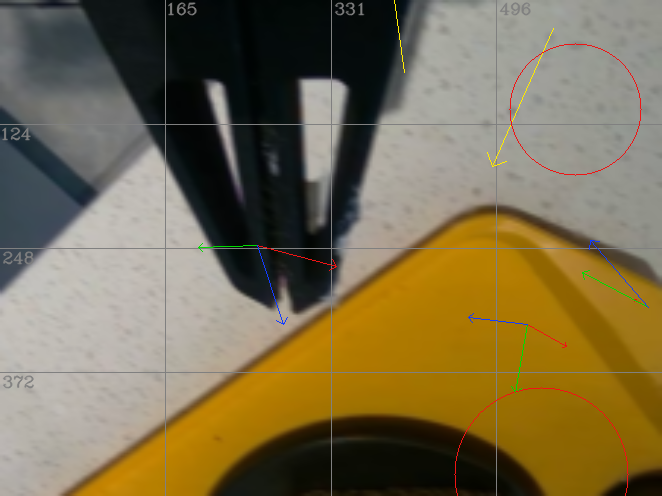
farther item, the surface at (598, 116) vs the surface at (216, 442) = surface at (216, 442)
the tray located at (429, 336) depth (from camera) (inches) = 13.0
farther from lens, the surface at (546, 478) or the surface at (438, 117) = surface at (546, 478)
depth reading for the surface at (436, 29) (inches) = 10.6
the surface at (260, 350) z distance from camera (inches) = 13.2
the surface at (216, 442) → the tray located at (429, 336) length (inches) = 5.1
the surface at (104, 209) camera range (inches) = 11.9
